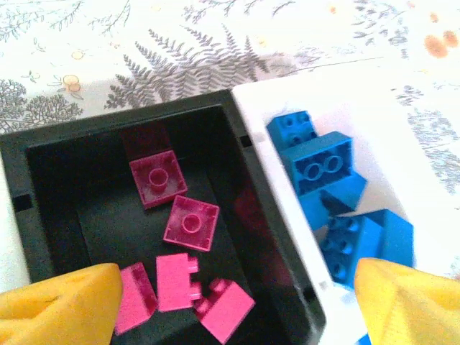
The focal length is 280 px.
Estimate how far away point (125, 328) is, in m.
0.154
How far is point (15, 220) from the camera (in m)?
0.119
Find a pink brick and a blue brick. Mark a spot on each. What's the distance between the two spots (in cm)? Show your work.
Pink brick: at (190, 226), depth: about 19.4 cm
Blue brick: at (352, 240), depth: about 18.6 cm
Difference across the image: about 10.9 cm
Depth difference = 19.4 - 18.6 = 0.8 cm
Total distance = sqrt(difference across the image^2 + depth difference^2) = sqrt(10.9^2 + 0.8^2) = 10.9 cm
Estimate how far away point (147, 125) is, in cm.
15.3
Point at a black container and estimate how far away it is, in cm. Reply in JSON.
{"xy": [82, 217], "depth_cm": 19.3}
